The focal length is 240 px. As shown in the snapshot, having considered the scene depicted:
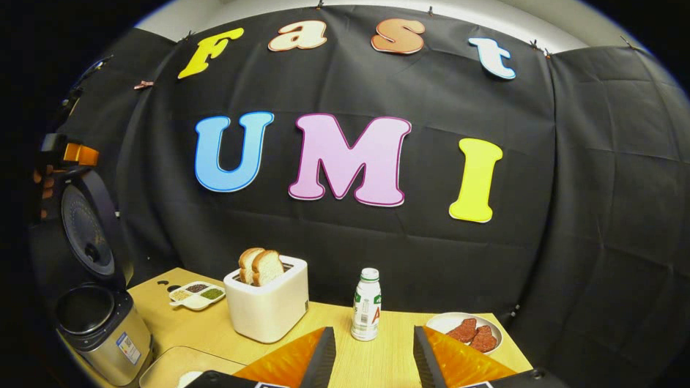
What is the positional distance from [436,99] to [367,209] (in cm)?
51.0

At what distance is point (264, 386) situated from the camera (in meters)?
0.057

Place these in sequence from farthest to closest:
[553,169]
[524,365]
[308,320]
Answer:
1. [553,169]
2. [308,320]
3. [524,365]

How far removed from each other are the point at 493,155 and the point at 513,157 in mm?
94

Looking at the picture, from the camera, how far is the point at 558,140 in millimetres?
662

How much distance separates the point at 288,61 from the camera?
30.42 inches

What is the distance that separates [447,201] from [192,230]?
3.117 feet

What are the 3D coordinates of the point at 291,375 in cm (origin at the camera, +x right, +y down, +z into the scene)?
(-2.8, 9.1, 7.4)

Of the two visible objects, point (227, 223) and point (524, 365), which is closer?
point (524, 365)

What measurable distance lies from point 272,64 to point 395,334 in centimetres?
113.1

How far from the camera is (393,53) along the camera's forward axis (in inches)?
29.33

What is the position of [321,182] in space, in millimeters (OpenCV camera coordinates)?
(-75, -42, 756)

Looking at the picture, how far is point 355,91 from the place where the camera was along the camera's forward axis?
0.753m

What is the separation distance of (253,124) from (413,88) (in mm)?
583

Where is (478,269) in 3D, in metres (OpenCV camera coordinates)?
(0.480, 0.300, 0.705)

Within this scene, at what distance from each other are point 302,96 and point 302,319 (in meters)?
0.810

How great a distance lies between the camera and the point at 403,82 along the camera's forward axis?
2.429 feet

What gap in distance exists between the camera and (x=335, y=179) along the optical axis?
75.5cm

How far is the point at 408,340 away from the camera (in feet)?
1.504

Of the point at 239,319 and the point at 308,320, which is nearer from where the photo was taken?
the point at 239,319

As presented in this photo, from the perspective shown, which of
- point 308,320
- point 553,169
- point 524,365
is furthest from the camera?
point 553,169

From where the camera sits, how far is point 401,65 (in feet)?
2.434

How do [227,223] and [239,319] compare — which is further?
[227,223]
